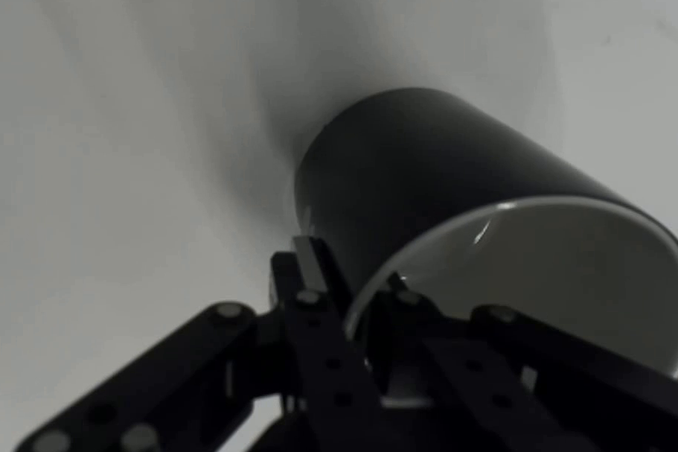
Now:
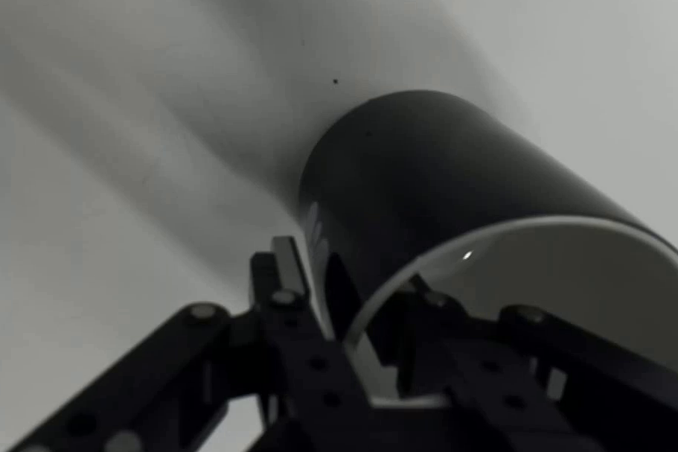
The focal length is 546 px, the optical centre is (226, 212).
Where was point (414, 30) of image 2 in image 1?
[29, 211]
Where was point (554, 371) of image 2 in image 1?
on the gripper
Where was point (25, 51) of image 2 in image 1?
out of view
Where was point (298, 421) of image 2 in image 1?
on the gripper
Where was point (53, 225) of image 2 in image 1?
out of view
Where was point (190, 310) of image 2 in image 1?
on the gripper
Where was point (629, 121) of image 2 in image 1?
hidden
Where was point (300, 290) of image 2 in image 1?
on the gripper
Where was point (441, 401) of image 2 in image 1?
on the gripper
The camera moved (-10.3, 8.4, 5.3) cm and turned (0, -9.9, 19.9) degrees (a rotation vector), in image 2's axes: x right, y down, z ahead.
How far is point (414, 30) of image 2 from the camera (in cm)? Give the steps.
Same point in image 1: (29, 211)
Lens distortion: small
With the camera's turn undone = (29, 211) rotated by (0, 9.9, -19.9) degrees = (139, 259)
Disparity in x = 139 - 414 = -275 px
Pixels from centre = 139 - 226 = -87 px
Depth = (focal length * move right - pixels from centre * move ahead) / disparity = (546 * (-10.3) - (-87) * 5.3) / (-275) = (-5623.8 - (-461.1)) / (-275) = -5162.7 / (-275) = 18.8 cm
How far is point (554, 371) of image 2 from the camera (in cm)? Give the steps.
Same point in image 1: it moves with the camera, so can't triangulate
Depth by eye ≈ 11.6 cm
